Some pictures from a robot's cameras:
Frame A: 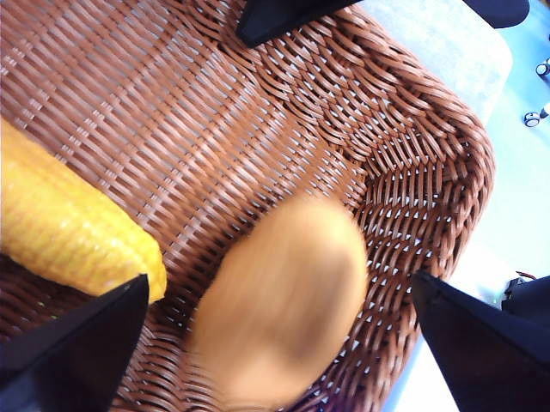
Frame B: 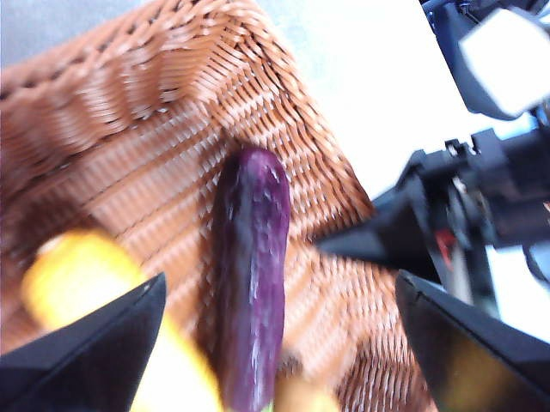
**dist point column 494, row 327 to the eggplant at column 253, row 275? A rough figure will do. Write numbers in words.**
sixteen centimetres

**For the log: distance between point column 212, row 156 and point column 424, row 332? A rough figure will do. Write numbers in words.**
eighteen centimetres

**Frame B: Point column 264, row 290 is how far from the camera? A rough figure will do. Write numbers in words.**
twenty-two centimetres

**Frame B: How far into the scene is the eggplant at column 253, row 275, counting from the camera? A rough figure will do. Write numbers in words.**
twenty-two centimetres

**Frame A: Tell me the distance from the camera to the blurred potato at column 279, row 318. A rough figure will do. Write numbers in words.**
twenty-one centimetres

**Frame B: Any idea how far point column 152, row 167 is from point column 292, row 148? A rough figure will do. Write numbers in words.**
nine centimetres

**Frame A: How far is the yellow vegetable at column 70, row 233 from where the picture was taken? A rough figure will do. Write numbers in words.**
nineteen centimetres

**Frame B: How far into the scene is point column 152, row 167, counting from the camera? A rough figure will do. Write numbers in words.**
twenty-three centimetres

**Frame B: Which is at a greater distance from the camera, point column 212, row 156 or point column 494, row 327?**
point column 212, row 156

